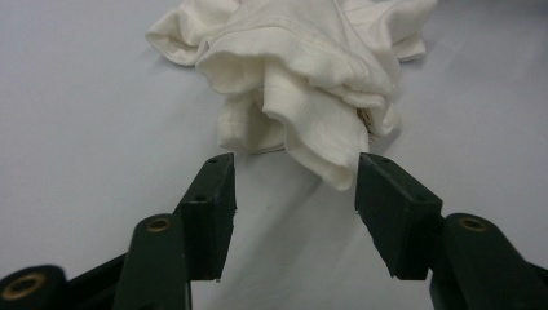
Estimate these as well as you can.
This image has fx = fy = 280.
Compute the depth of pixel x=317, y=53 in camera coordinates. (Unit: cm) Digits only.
9.7

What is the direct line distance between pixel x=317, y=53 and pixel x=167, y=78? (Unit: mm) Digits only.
135

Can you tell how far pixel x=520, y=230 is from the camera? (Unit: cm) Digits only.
13.5

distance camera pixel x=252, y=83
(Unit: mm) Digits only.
120

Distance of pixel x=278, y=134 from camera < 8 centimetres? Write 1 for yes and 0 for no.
0

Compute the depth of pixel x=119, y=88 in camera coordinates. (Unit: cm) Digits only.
19.2

